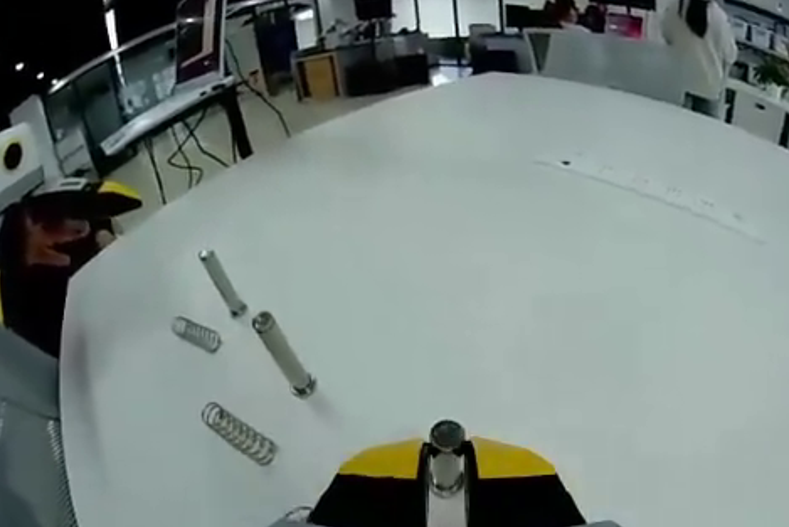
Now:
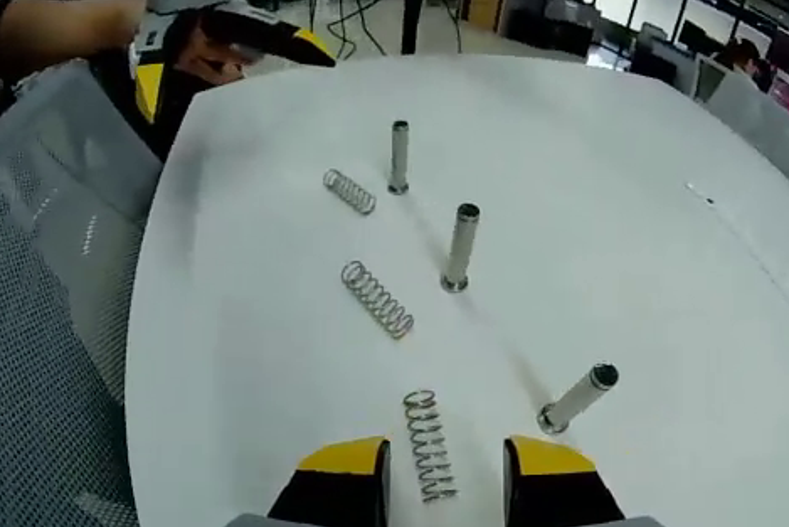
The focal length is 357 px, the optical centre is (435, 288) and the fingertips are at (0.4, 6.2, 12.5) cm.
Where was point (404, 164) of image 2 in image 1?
[230, 288]
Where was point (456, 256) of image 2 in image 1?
[283, 363]
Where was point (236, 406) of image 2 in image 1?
out of view
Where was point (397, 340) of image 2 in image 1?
[267, 466]
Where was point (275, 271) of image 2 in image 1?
[159, 436]
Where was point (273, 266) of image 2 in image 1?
[156, 431]
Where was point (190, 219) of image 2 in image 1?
[91, 409]
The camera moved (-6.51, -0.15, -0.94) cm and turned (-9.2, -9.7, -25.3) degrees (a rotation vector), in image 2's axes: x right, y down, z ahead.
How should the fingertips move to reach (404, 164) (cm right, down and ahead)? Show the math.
Same point in image 1: (230, 288)
Lens distortion: too large to triangulate
Depth by eye ≈ 25.5 cm
Right of the camera ≈ -2.3 cm
Down from the camera ≈ -9.3 cm
Offset = (right, down, depth) - fingertips = (-2.3, -9.3, 25.5) - (0.4, 6.2, 12.5) = (-2.7, -15.5, 13.0) cm
Between the fingers? no
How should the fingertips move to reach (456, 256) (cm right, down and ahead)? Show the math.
Same point in image 1: (283, 363)
Lens distortion: too large to triangulate
Depth by eye ≈ 19.3 cm
Right of the camera = (x - centre x) × depth / focal length = (456 - 435) × 19.3 / 357 = 1.1 cm
Down from the camera = (y - centre y) × depth / focal length = (256 - 288) × 19.3 / 357 = -1.7 cm
Offset = (right, down, depth) - fingertips = (1.1, -1.7, 19.3) - (0.4, 6.2, 12.5) = (0.7, -7.9, 6.8) cm
Between the fingers? no
